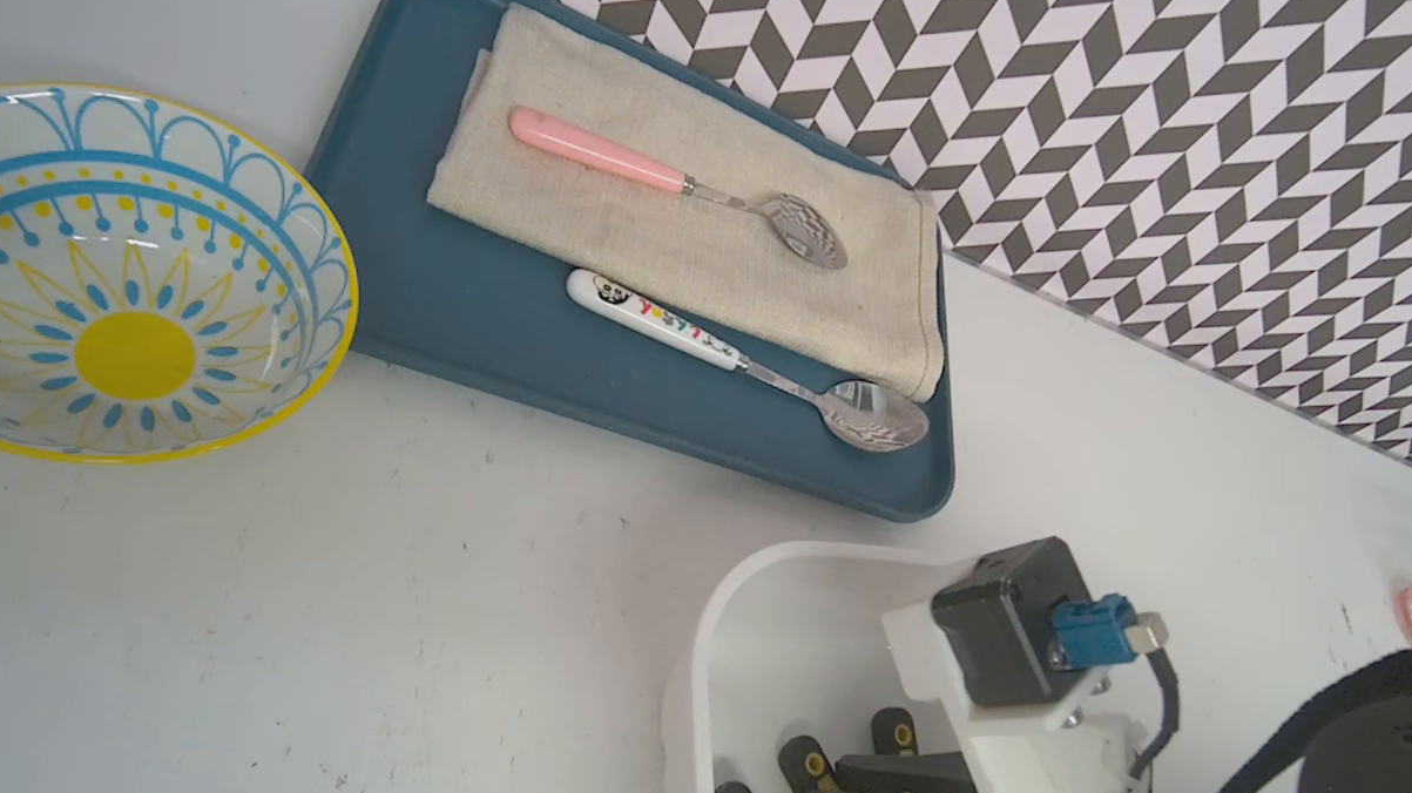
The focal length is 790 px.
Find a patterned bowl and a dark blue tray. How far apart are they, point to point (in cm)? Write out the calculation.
Patterned bowl: at (69, 271), depth ≈ 27.0 cm
Dark blue tray: at (468, 310), depth ≈ 34.0 cm
Offset across the image ≈ 11.6 cm
Depth offset = 34.0 − 27.0 = 7.0 cm
Straight-line distance = √(offset across the image² + depth offset²) = √(11.6² + 7.0²) = 13.5 cm
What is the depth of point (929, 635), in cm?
21.2
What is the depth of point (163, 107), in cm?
26.4
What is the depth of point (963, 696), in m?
0.21
